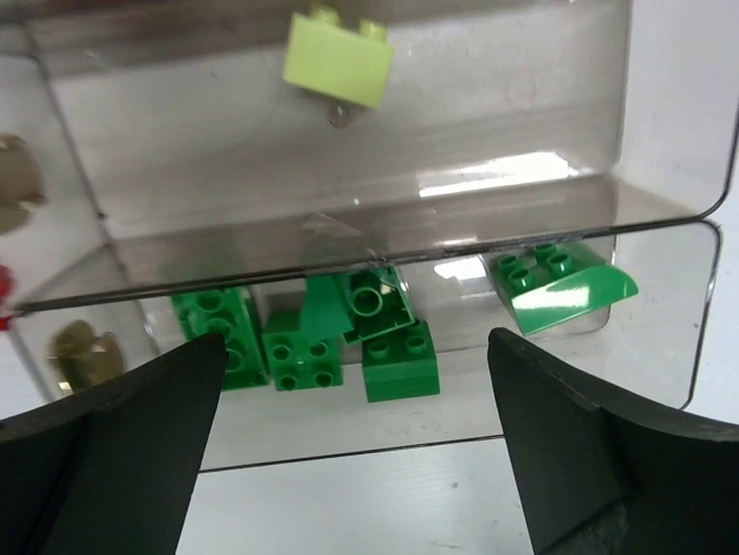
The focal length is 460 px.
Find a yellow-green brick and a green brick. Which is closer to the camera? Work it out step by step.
Yellow-green brick: at (331, 60), depth: about 14.0 cm
Green brick: at (398, 359), depth: about 19.0 cm
Compare the depths: 14.0 < 19.0
Closer to the camera: yellow-green brick
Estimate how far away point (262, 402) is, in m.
0.238
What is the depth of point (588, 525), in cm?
8.1
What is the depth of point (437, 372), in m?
0.191
